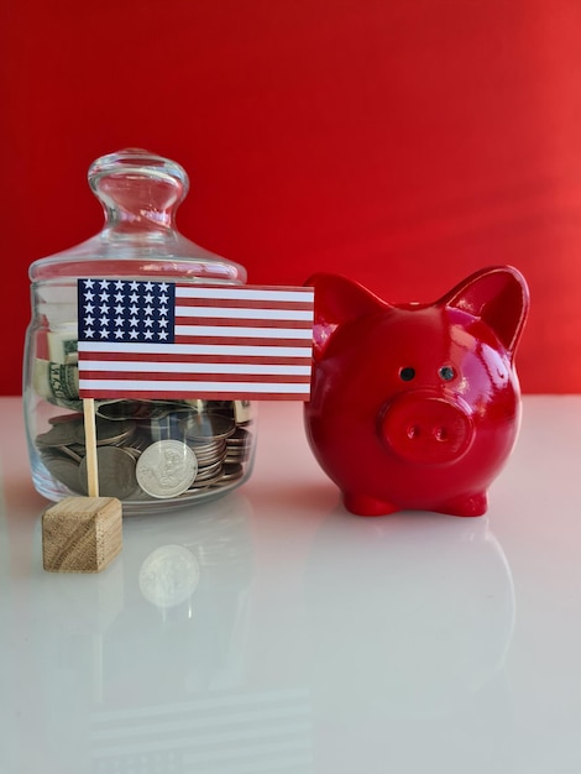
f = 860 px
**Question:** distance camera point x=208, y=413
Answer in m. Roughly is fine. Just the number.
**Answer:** 0.35

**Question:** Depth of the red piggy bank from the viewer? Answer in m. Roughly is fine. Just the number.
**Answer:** 0.32

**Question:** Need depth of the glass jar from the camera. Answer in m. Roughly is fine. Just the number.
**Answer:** 0.34

